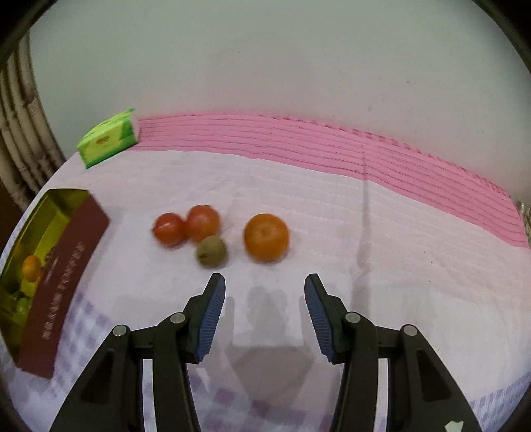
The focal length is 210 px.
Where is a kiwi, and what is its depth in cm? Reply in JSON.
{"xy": [211, 250], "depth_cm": 15.6}
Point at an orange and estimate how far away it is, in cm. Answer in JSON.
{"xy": [266, 236], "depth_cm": 15.4}
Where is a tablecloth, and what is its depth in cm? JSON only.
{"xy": [332, 206], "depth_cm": 20.5}
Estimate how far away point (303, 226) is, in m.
0.191
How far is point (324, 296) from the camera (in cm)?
9.1
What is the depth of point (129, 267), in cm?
16.7
